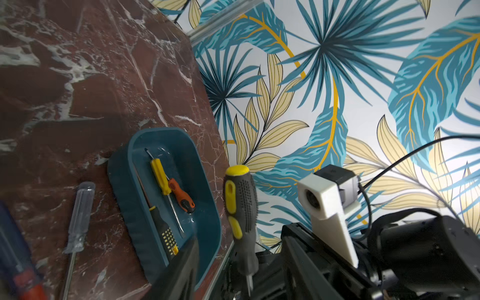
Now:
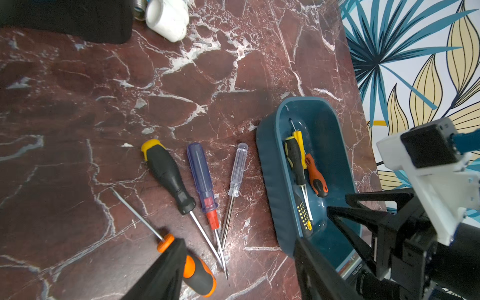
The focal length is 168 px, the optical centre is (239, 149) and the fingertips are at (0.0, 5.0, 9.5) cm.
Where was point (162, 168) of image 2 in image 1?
out of view
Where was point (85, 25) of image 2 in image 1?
out of view
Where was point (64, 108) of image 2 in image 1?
out of view
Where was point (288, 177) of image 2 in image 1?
[147, 211]
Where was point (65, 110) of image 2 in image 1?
out of view
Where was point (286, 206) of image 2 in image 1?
[149, 239]
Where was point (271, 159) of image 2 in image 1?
[128, 194]
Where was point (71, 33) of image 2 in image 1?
out of view
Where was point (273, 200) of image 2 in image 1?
[136, 237]
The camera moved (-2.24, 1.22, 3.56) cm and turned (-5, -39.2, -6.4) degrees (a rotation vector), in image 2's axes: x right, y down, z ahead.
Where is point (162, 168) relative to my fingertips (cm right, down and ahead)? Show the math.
In image 1: out of view, so can't triangulate
Depth: about 17.8 cm
Right of the camera = (x - centre x) * depth / focal length = (162 - 239) * 17.8 / 168 = -8.2 cm
Down from the camera = (y - centre y) * depth / focal length = (168 - 149) * 17.8 / 168 = 2.0 cm
Offset = (right, down, depth) - fingertips = (-8.2, 2.0, 17.8) - (0.0, 5.0, 9.5) = (-8.2, -3.0, 8.3) cm
Would closing now pinch that exact spot? no
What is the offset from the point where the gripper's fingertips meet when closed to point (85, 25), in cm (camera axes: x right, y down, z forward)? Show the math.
In image 1: out of view, so can't triangulate
Depth: about 15.8 cm
Right of the camera: about -14.6 cm
Down from the camera: about -10.9 cm
Offset = (right, down, depth) - fingertips = (-14.6, -10.9, 15.8) - (0.0, 5.0, 9.5) = (-14.6, -15.9, 6.3) cm
Would closing now pinch that exact spot? no
